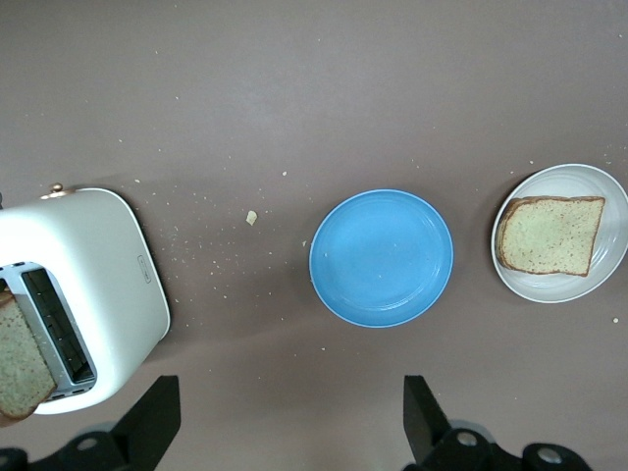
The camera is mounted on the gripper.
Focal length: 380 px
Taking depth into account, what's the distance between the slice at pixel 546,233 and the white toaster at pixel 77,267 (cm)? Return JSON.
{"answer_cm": 58.2}
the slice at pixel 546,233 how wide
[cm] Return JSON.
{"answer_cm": 13.8}
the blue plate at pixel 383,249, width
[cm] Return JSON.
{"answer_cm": 19.8}
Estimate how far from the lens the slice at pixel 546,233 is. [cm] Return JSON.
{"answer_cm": 53.1}
